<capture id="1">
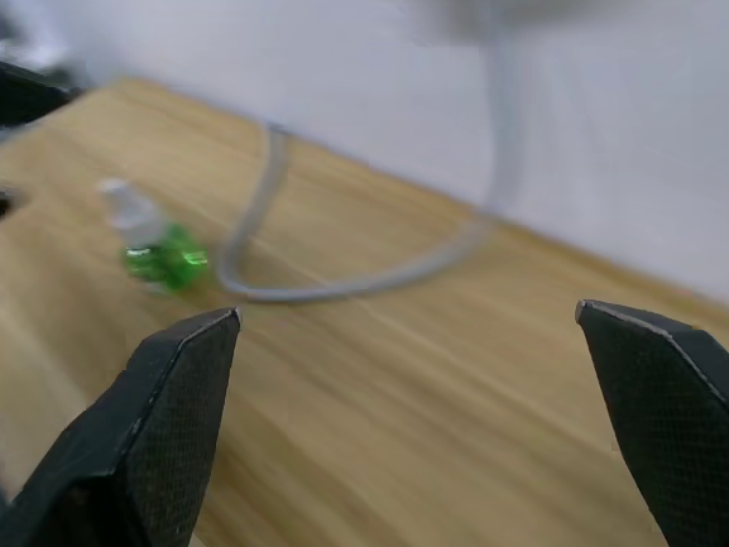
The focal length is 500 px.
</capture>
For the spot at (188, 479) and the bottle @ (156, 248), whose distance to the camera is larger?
the bottle @ (156, 248)
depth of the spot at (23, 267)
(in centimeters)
43.5 cm
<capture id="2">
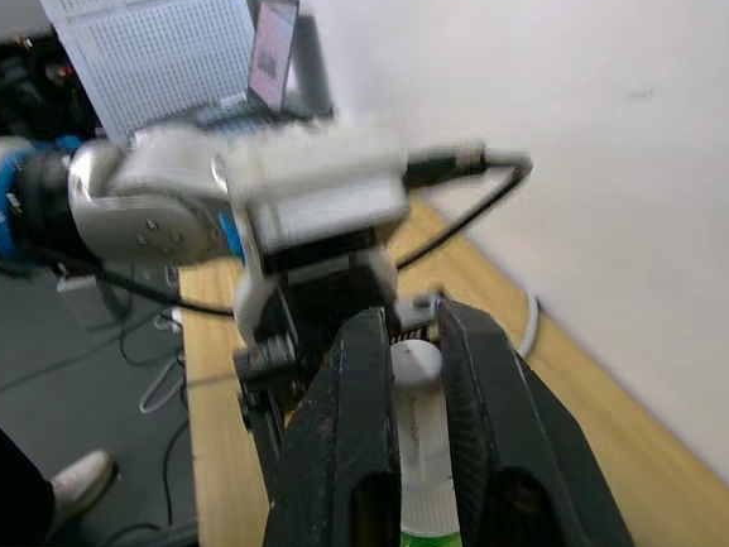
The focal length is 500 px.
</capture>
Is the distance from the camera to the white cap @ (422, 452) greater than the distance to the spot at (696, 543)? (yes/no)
no
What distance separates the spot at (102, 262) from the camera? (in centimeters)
24.4 cm
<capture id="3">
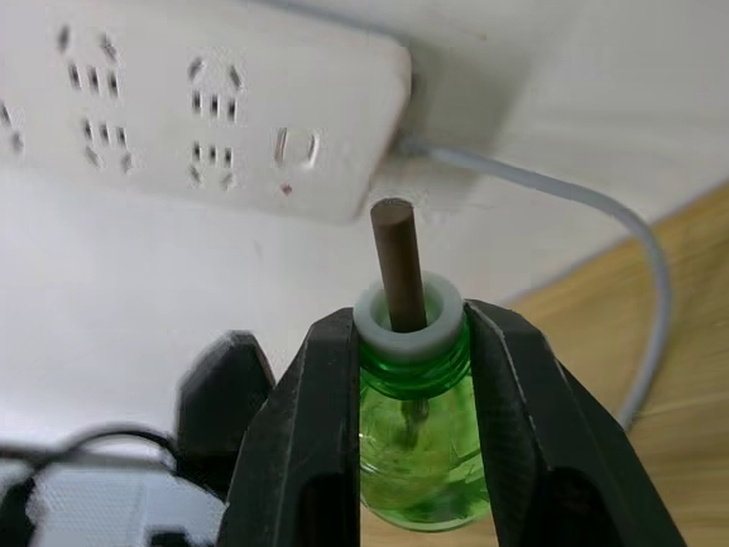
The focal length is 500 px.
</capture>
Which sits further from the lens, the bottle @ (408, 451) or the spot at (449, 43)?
the spot at (449, 43)
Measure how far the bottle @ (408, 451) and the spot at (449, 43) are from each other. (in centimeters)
16.3 cm
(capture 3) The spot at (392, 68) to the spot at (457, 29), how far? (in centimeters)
3.6 cm
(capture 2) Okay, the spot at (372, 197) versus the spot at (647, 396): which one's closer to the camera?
the spot at (372, 197)
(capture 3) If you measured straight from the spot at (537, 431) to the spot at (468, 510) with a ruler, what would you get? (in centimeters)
5.0 cm
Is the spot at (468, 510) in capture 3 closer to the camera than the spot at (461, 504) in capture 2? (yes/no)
no
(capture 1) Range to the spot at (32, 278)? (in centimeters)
42.2 cm
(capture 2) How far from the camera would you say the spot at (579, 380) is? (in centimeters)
36.5 cm
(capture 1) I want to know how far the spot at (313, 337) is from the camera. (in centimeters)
31.0 cm
